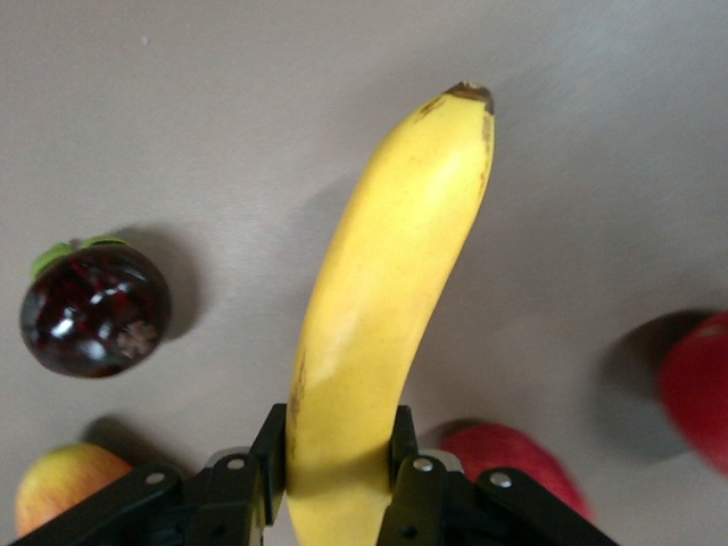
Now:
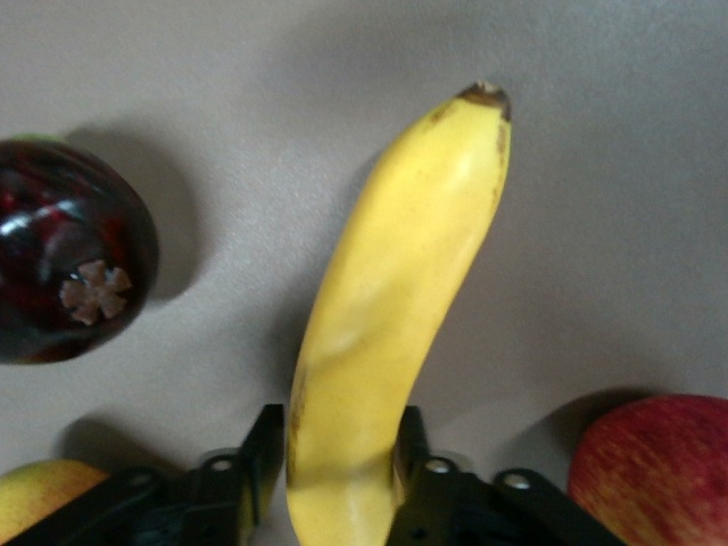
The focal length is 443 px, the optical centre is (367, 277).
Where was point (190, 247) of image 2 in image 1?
[191, 305]
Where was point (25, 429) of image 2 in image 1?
[60, 422]
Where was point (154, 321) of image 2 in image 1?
[161, 352]
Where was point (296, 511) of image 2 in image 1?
moved
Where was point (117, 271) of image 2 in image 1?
[149, 326]
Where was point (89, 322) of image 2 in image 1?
[131, 356]
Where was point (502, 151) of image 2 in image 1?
moved
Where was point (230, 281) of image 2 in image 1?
[215, 329]
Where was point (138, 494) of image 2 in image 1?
on the gripper
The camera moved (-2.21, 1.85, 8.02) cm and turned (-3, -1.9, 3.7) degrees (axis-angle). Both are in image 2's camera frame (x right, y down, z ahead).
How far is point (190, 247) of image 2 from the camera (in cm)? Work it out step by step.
Same point in image 1: (191, 305)
Lens distortion: small
Corrected for the turn = (191, 305) rotated by (3, 1.9, -3.7) degrees = (210, 292)
Shift in y = 292 − 247 = 45 px
Pixels from centre = 292 − 277 = 15 px
Depth = (focal length × move down − pixels from centre × move ahead) / shift = (443 × 1.85 − 15 × 8.02) / 45 = (819.55 − 120.3) / 45 = 699.25 / 45 = 15.5 cm
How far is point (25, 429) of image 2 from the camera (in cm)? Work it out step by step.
Same point in image 1: (60, 422)
Lens distortion: small
Corrected for the turn = (60, 422) rotated by (3, 1.9, -3.7) degrees = (95, 412)
Shift in x = 95 − 25 = 70 px
Pixels from centre = 95 − 367 = -272 px
Depth = (focal length × move right − pixels from centre × move ahead) / shift = (443 × (-2.21) − (-272) × 8.02) / 70 = (-979.03 − (-2181.44)) / 70 = 1202.41 / 70 = 17.2 cm
